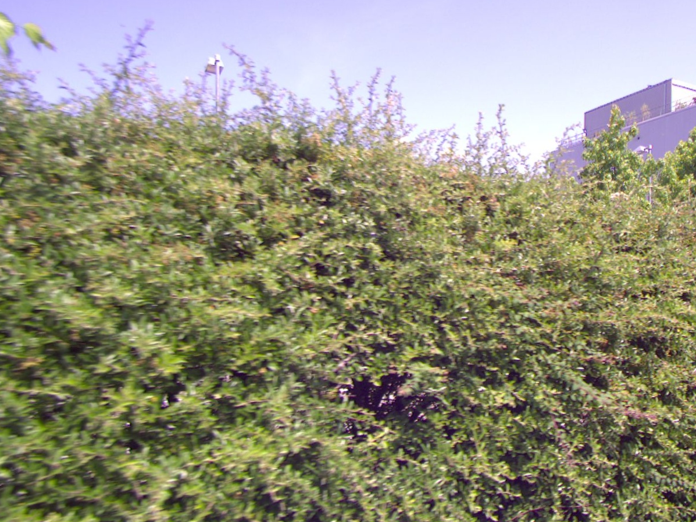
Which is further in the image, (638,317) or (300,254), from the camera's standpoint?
(638,317)

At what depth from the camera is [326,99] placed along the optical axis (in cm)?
233

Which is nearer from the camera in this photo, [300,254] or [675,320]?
[300,254]

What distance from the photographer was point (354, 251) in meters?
1.70

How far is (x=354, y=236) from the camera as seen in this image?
176 cm

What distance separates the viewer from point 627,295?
211 cm

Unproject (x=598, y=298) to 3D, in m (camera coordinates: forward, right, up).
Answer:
(1.86, 0.85, -0.12)

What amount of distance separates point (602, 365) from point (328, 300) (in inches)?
40.2

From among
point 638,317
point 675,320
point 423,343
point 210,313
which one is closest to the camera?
point 210,313

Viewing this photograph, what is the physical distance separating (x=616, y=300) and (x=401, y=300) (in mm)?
903

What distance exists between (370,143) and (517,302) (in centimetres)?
71

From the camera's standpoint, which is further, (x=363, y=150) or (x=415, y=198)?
(x=363, y=150)

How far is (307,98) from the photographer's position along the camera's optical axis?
2.39 meters

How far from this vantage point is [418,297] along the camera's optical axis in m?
1.76

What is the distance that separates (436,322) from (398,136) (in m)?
0.90

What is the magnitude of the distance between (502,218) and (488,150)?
1.51 ft

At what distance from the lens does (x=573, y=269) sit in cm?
198

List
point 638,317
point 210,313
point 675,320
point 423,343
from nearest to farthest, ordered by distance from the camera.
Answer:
point 210,313, point 423,343, point 638,317, point 675,320

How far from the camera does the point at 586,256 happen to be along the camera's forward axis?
6.51ft

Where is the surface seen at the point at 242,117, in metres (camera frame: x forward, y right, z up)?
(2.49, -0.43, 0.57)

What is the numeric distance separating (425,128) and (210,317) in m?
1.58

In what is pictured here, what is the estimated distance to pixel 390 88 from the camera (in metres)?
2.10

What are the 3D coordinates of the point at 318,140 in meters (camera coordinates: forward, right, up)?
(2.12, -0.10, 0.41)
